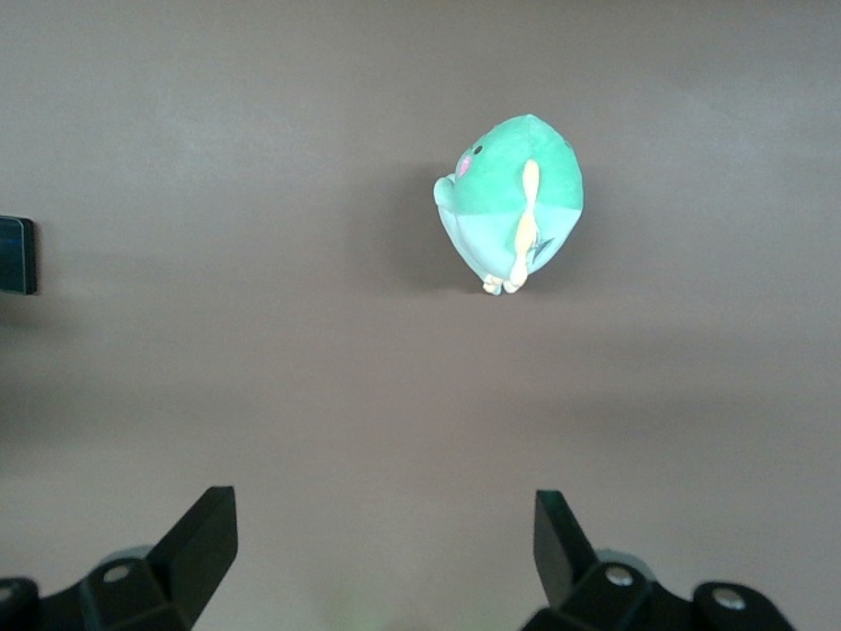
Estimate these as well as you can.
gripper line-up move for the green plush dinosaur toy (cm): right 7.8, then up 12.0
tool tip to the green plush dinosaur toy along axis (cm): 23.7
